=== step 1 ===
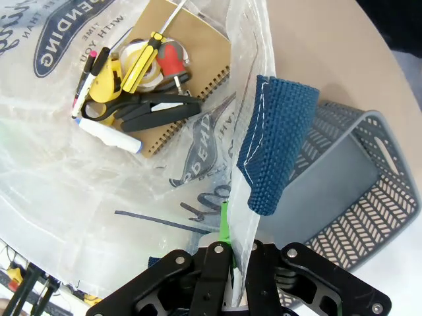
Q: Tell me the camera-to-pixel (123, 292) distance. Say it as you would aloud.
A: seventy-seven millimetres
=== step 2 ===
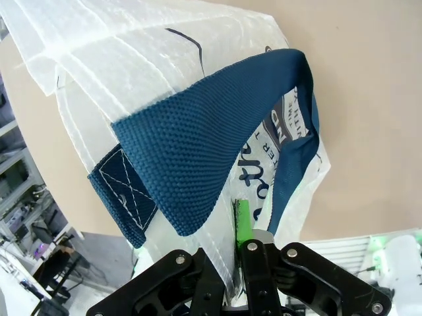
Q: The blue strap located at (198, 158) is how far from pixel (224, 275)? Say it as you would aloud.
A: forty-nine millimetres
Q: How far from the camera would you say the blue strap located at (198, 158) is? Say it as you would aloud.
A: seventy-eight millimetres
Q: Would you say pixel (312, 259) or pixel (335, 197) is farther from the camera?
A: pixel (335, 197)
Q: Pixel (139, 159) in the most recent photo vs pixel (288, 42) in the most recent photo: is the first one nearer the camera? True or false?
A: true
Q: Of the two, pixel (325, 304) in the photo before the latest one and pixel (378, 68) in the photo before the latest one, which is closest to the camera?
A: pixel (325, 304) in the photo before the latest one
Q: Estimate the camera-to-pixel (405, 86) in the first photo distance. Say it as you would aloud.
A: three hundred seven millimetres
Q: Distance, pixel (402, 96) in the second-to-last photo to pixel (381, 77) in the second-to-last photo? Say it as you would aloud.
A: sixty-two millimetres
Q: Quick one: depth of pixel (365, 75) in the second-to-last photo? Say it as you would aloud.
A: three hundred two millimetres
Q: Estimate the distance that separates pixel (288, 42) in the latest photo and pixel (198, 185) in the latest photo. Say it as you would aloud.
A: two hundred ninety millimetres
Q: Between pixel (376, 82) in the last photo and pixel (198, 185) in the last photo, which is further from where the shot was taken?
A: pixel (376, 82) in the last photo
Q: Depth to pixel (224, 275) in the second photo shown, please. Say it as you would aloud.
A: ninety millimetres
